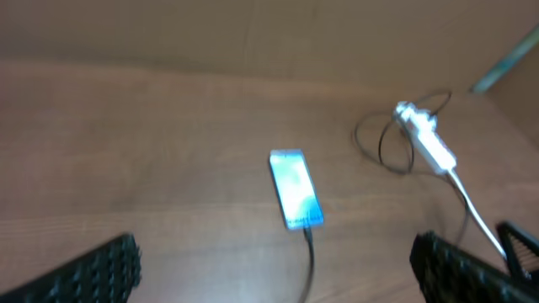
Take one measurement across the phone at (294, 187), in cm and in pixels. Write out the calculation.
Actual size: about 7.4 cm
Edge pixels: (277, 192), (312, 183)
Size in the image = sqrt((312 - 277)^2 + (192 - 183)^2) = 36 px
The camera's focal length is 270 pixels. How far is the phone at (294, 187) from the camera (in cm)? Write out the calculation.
Depth = focal length * actual size / size in the image = 270 * 7.4 / 36 = 55.5 cm
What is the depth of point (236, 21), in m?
0.610
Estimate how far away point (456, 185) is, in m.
0.642
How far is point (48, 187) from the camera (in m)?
0.431
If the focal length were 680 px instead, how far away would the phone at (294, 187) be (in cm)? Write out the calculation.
Depth = focal length * actual size / size in the image = 680 * 7.4 / 36 = 139.8 cm
